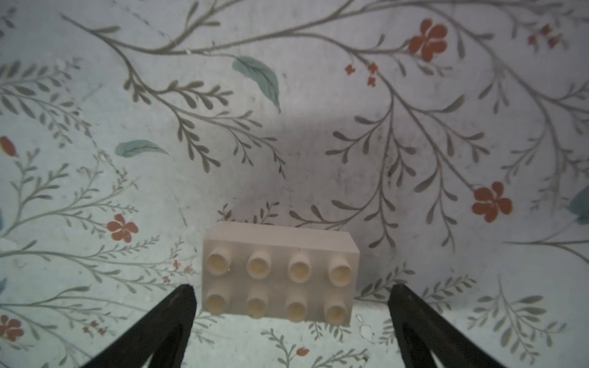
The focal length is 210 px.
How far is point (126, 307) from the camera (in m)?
0.110
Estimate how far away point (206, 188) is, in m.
0.100
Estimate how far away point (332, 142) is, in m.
0.096
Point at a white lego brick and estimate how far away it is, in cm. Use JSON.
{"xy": [279, 273], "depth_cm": 8.3}
